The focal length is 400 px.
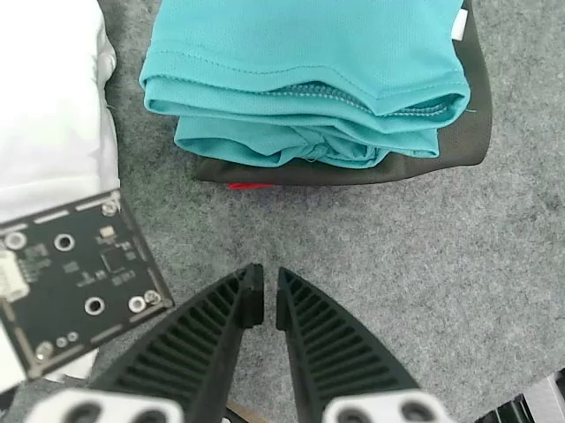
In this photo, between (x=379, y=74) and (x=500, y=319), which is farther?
(x=500, y=319)

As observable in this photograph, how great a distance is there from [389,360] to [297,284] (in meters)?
0.044

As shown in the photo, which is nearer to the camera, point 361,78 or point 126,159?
point 361,78

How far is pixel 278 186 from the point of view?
0.234 m

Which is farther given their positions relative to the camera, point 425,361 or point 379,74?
point 425,361

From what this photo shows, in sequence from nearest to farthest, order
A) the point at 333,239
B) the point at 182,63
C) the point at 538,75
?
1. the point at 182,63
2. the point at 333,239
3. the point at 538,75

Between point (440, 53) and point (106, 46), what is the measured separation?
0.175 meters

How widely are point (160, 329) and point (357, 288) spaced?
0.159 meters

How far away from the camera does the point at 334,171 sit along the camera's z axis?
209 mm

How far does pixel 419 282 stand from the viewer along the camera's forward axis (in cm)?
24.8

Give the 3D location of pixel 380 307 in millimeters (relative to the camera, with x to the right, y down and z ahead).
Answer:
(54, 58, 241)

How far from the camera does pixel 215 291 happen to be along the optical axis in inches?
4.66

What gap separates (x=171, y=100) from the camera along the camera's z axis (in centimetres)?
17.1

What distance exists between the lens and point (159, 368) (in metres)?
0.086

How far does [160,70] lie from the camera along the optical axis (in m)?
0.173

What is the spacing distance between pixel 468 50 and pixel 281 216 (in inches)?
5.12

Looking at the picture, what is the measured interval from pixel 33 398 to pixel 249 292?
0.154 m

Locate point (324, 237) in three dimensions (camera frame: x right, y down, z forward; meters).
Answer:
(0.020, 0.015, 0.237)

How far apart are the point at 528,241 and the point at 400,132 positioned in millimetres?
150

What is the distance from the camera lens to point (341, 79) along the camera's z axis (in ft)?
0.576

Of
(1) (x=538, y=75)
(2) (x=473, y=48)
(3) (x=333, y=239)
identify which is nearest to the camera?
(2) (x=473, y=48)

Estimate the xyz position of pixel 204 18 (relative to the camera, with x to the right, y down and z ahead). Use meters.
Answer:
(-0.039, -0.087, 0.180)

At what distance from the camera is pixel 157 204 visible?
0.719 ft
